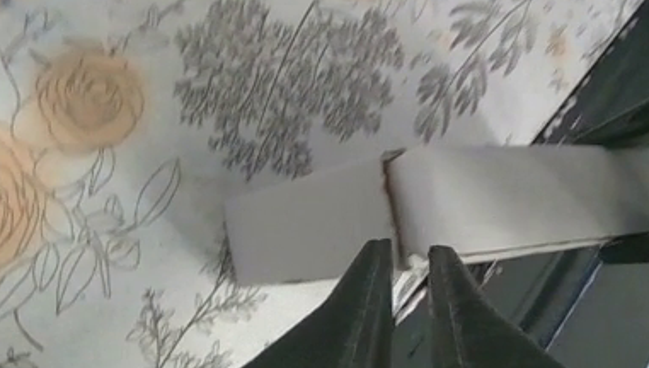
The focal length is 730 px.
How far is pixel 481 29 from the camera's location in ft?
0.935

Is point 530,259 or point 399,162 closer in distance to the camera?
point 399,162

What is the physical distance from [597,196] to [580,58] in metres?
0.151

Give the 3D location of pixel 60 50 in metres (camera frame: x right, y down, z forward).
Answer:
(-0.068, -0.035, 0.201)

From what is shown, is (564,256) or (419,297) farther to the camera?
(564,256)

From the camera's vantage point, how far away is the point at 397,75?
26.0 cm

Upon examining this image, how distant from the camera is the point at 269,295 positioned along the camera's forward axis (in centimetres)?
22.7

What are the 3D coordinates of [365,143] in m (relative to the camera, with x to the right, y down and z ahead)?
(0.015, -0.014, 0.251)

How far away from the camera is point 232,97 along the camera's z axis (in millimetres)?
226

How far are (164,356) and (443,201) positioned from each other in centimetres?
9.7

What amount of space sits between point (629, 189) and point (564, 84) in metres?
0.127

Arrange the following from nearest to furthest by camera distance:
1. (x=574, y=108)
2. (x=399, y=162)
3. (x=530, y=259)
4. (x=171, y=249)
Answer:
(x=399, y=162), (x=171, y=249), (x=530, y=259), (x=574, y=108)

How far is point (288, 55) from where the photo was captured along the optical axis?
9.35 inches

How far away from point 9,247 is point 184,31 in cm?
7.6

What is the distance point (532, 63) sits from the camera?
301 mm

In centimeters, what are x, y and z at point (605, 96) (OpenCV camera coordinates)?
(13.1, -4.1, 32.6)

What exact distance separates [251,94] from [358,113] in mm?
40

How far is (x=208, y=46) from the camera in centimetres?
22.3

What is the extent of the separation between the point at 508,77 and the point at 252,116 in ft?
0.386

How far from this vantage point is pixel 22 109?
0.195 m

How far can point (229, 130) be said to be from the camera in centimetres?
22.5

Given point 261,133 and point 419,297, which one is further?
point 419,297

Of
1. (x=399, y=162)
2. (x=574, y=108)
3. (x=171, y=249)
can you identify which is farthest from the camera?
(x=574, y=108)
